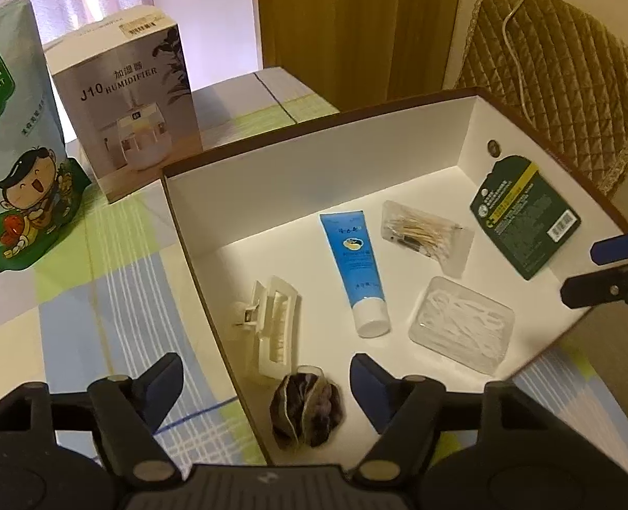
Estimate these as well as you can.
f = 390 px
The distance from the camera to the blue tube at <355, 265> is 34 centimeters.
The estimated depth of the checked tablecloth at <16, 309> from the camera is 31 centimeters.
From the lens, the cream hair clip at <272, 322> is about 28 centimeters away.
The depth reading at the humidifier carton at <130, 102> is 33 centimeters.
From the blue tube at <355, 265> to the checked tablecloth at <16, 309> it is 35 centimeters.
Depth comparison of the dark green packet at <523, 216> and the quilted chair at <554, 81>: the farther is the quilted chair.
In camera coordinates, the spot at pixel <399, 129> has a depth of 36 centimeters.
